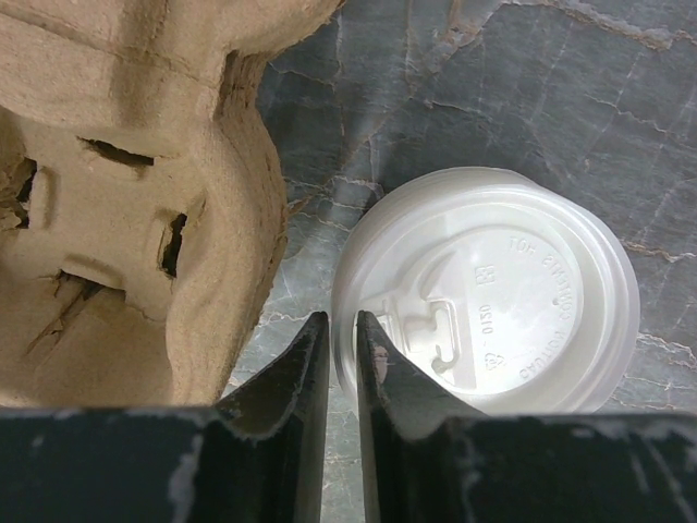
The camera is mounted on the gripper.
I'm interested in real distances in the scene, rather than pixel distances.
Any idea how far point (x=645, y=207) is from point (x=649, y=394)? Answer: Around 0.088 m
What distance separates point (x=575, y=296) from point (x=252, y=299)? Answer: Around 0.103 m
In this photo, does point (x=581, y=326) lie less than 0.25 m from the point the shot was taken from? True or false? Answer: True
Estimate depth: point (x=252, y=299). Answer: Around 0.108 m
